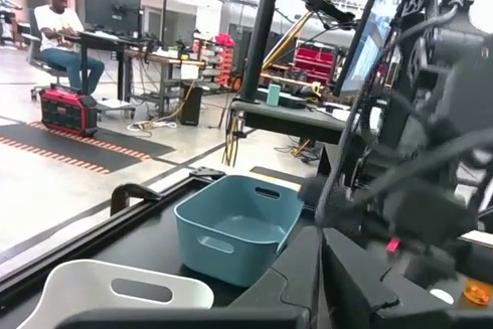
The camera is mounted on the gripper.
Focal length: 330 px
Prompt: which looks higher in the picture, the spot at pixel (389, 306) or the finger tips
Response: the finger tips

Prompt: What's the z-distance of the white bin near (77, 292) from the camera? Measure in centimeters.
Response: 28.8

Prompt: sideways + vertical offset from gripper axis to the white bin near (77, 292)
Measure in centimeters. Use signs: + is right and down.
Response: [-20.2, 13.4]

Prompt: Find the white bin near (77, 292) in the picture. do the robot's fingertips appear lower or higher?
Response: higher

